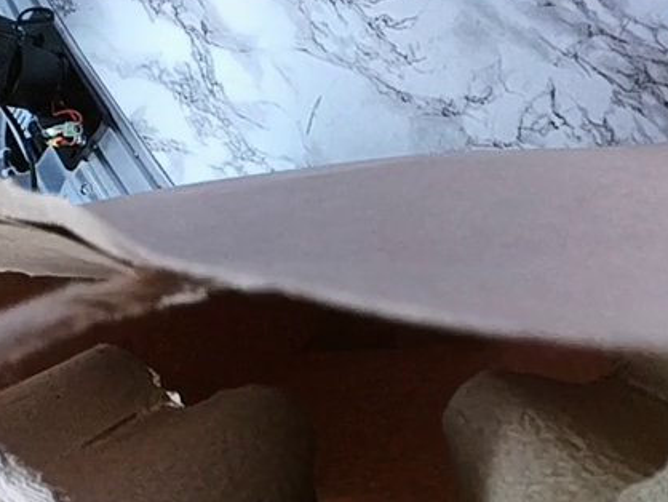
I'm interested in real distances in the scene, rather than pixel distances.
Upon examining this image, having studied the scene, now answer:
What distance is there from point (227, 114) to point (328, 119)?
87 mm

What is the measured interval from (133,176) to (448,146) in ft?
0.887

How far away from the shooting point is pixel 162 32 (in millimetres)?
446

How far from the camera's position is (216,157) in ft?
1.384

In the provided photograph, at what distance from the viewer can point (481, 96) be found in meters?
0.345

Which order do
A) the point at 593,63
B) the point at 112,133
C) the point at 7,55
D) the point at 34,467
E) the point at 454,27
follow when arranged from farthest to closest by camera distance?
1. the point at 112,133
2. the point at 7,55
3. the point at 454,27
4. the point at 593,63
5. the point at 34,467

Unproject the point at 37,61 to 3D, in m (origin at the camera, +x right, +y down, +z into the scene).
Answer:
(-0.280, -0.174, 0.446)

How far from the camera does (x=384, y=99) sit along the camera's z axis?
1.214ft

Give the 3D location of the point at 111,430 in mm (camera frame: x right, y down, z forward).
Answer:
(-35, 28, 78)

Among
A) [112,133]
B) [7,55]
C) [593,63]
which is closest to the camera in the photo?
[593,63]

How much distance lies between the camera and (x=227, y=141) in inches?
16.45

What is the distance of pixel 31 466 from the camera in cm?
6.5

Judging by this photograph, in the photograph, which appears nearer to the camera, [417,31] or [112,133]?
[417,31]

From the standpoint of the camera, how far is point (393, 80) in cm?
36.7

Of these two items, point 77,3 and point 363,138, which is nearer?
point 363,138

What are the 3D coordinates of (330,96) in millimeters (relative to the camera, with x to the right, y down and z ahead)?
(-4, -110, 385)

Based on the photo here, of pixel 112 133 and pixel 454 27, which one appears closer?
pixel 454 27

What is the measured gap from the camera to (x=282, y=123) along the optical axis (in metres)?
0.400

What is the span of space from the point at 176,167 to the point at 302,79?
0.420 feet

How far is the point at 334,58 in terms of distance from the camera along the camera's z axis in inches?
15.10

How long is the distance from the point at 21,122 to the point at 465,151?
0.468 metres

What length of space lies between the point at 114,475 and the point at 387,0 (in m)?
0.372

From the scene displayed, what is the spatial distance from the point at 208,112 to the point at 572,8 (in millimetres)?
283
